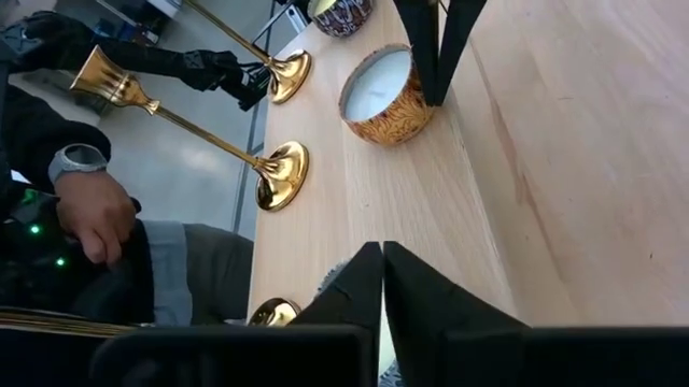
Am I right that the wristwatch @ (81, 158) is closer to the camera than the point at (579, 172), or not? no
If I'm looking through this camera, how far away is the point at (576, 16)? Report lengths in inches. 14 in
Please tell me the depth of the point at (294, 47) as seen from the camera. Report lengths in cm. 41 cm
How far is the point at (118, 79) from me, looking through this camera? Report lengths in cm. 22 cm
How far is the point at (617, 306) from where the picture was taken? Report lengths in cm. 24 cm
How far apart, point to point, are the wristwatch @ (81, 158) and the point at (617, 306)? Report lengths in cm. 65 cm
